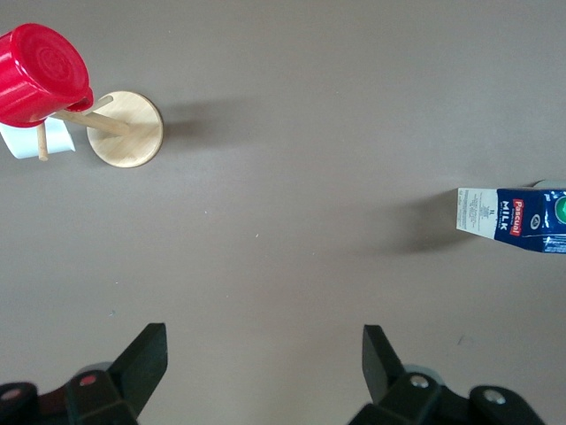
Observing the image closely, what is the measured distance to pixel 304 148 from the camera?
57.4 centimetres

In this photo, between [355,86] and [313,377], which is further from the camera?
[313,377]

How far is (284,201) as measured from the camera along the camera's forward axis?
58.4 centimetres

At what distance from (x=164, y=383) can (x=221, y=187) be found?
0.376 metres

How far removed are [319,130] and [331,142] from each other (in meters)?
0.028

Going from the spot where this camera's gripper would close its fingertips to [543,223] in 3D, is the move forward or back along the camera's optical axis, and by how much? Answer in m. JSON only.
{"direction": "forward", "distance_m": 0.222}

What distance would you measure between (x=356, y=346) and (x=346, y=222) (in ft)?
0.735

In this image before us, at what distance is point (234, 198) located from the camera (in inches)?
23.04

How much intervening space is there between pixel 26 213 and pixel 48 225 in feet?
0.141

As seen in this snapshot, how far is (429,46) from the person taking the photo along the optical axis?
55.3cm

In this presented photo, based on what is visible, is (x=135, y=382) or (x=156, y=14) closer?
(x=135, y=382)

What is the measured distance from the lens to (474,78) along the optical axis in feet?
1.828

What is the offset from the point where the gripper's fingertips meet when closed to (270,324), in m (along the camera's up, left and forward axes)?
(-0.129, 0.018, 0.443)

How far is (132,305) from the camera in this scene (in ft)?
1.998

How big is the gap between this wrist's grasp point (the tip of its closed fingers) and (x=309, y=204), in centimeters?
43.1

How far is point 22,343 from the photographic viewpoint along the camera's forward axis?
0.621m

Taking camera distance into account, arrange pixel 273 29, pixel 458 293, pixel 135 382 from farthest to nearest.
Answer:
pixel 458 293 → pixel 273 29 → pixel 135 382

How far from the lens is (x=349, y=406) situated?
0.623 m

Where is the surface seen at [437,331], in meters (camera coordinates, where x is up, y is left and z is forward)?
(-0.204, -0.268, 0.604)

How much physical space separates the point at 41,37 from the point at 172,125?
0.287m

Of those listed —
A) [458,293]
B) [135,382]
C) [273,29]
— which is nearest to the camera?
[135,382]

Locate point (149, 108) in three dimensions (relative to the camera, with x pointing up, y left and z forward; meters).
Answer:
(0.178, 0.226, 0.562)

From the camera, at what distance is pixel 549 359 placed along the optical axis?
60.6 cm

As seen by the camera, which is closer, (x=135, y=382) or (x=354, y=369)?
(x=135, y=382)

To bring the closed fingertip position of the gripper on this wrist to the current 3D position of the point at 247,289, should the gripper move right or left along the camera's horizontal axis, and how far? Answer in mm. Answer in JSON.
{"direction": "left", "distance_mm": 58}

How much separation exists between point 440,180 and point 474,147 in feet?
0.252

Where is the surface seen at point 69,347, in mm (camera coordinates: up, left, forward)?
(-239, 395, 620)
